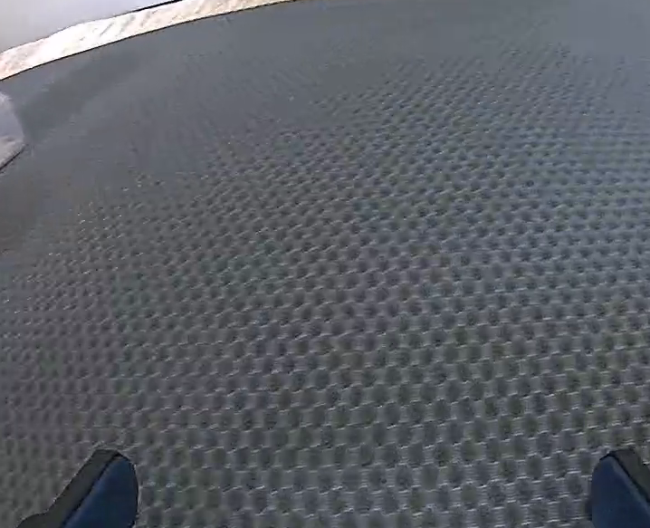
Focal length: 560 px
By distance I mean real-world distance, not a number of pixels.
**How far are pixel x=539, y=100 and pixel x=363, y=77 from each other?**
7.5cm.

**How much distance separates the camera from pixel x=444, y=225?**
16.1cm.

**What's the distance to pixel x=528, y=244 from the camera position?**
15.0cm.

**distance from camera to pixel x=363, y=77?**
22.8cm.

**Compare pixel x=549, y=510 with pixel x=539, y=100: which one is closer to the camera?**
Pixel x=549, y=510.

